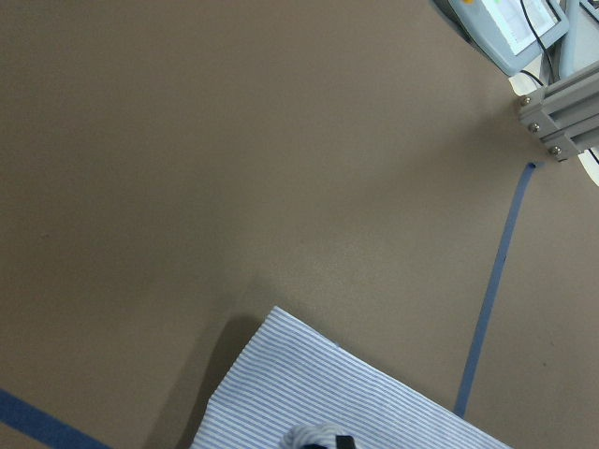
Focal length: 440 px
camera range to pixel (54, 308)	8 inches
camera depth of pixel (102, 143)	9 inches
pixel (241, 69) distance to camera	11 inches
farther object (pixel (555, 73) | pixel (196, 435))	Pixel (555, 73)
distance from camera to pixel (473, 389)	12 inches
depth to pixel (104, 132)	9 inches
